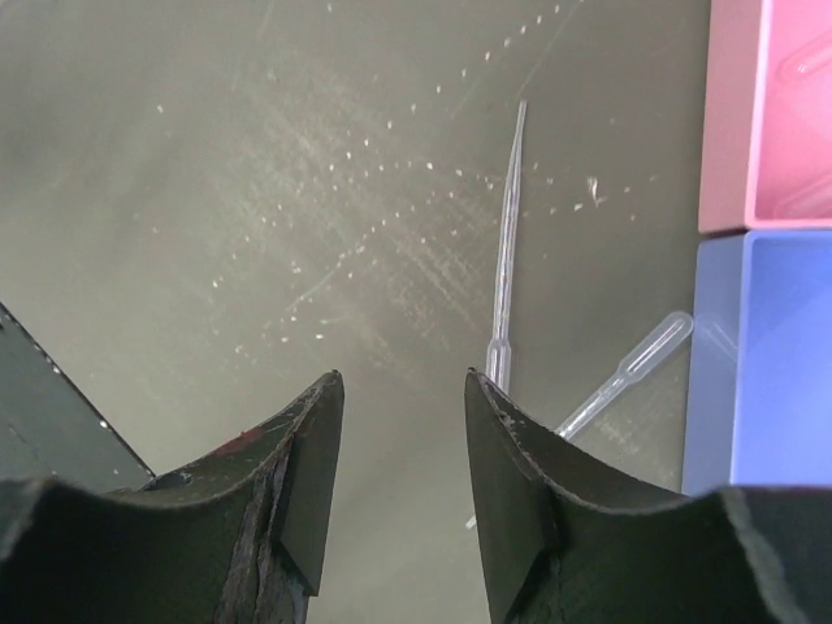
Looking down the gripper's axis, the fingertips are behind the pink tray at pixel (746, 181) by 5.5 cm.
Compared with the fingertips, the pink tray at pixel (746, 181) sits off to the side by 10.9 cm right.
The forward distance from the fingertips along the approach axis to the blue tray at pixel (761, 356) is 4.9 cm.
The left/right gap between the gripper fingers and the blue tray at pixel (761, 356) measures 15.6 cm right.
